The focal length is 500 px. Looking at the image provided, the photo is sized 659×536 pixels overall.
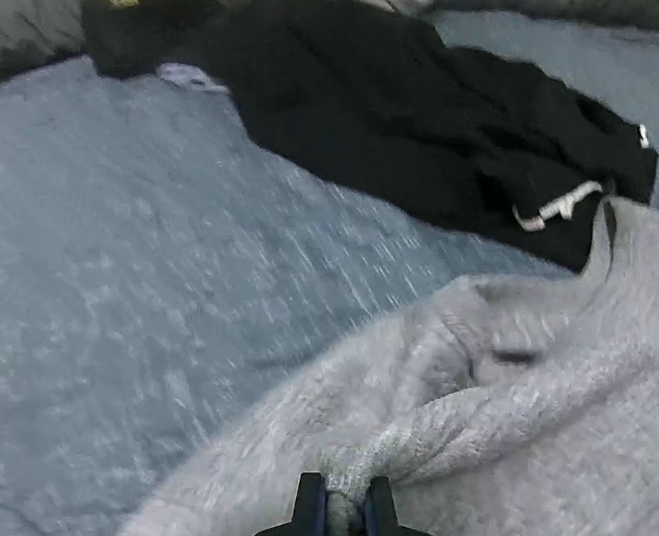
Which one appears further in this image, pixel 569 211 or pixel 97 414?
pixel 569 211

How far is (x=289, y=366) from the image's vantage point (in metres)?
0.27

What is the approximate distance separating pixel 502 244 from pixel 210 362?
0.22 m

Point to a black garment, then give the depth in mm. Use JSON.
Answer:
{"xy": [405, 112], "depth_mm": 387}

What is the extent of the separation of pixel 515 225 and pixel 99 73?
1.529ft

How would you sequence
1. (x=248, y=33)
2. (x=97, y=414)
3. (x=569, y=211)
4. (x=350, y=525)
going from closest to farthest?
(x=350, y=525) < (x=97, y=414) < (x=569, y=211) < (x=248, y=33)

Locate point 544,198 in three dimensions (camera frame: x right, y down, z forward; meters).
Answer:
(0.160, -0.056, 0.348)

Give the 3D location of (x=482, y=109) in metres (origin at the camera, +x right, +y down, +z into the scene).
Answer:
(0.136, -0.148, 0.422)

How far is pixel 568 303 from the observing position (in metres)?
0.24

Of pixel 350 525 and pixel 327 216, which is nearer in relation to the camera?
pixel 350 525

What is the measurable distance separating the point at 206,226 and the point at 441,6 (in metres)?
0.57

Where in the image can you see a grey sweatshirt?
(621, 412)

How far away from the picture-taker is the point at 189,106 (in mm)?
449

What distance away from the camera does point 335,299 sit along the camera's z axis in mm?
303

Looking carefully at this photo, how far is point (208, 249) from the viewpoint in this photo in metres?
0.32

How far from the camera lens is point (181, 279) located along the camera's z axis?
0.30 m

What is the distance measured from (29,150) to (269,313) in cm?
31.0

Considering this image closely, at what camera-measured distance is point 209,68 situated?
46.8 cm

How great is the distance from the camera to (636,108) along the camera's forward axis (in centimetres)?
56.3
